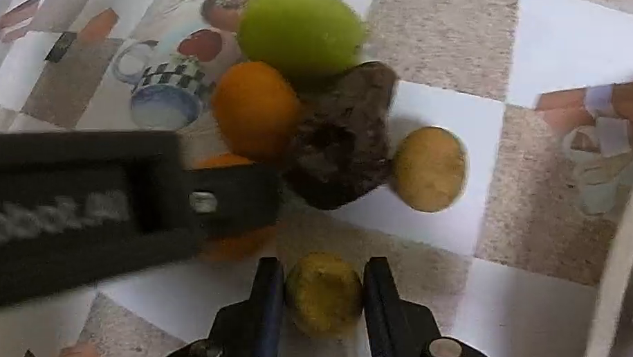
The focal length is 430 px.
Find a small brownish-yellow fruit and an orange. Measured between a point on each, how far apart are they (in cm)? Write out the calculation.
Small brownish-yellow fruit: at (429, 164), depth ≈ 12.3 cm
Orange: at (257, 108), depth ≈ 13.4 cm
Difference in the image plane ≈ 5.5 cm
Depth difference = 13.4 - 12.3 = 1.1 cm
Total distance = √(difference in the image plane² + depth difference²) = √(5.5² + 1.1²) = 5.6 cm
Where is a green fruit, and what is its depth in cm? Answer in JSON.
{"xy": [299, 30], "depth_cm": 14.3}
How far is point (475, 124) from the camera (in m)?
0.146
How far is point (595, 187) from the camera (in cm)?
12.5
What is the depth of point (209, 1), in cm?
20.7
